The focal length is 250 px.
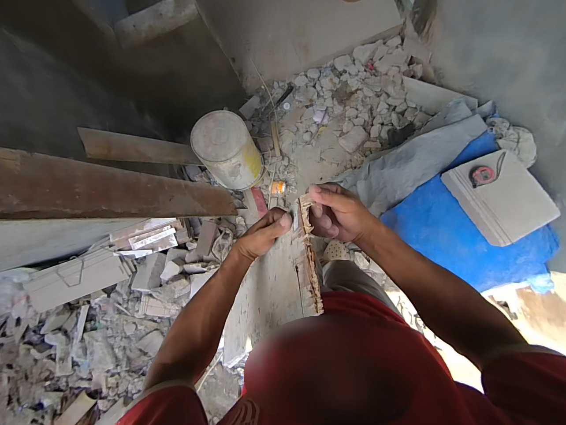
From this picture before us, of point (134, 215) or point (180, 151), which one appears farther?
point (180, 151)

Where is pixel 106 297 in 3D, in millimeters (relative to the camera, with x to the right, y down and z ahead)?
(-1084, 524, 1526)

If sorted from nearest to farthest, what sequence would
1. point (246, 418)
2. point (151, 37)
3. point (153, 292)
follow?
point (246, 418)
point (151, 37)
point (153, 292)

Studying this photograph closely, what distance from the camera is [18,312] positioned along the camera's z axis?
5.333 ft

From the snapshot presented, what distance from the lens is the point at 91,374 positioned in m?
1.531

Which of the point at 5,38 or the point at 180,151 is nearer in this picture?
the point at 5,38

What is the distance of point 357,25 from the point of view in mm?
1525

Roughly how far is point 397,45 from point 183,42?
127.9 centimetres

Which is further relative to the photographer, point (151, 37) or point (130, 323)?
point (130, 323)

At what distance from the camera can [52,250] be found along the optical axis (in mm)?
1407

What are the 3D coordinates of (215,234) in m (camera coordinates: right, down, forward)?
(-0.375, 0.121, 1.378)

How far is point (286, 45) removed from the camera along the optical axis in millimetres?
1561

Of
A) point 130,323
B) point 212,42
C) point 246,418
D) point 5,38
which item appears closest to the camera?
point 246,418

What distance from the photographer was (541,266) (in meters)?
1.001

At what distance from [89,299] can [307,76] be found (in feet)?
6.643

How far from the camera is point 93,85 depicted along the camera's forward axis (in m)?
1.037

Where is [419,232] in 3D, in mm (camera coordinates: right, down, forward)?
(544, 80, 988)

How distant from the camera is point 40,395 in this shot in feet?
5.168

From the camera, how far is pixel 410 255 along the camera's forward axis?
0.378m

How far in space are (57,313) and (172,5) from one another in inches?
75.44

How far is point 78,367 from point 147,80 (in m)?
1.802

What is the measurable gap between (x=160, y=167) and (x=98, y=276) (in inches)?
31.95

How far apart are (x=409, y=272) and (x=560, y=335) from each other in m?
1.378
